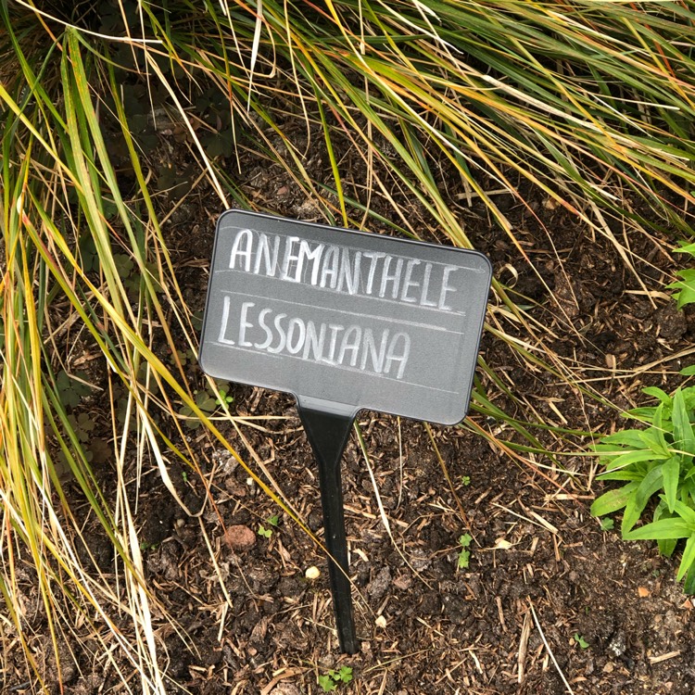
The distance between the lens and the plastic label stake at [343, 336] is 35.5 centimeters.
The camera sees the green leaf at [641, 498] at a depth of 40.9 centimeters.
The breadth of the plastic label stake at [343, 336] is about 10.1 centimeters.
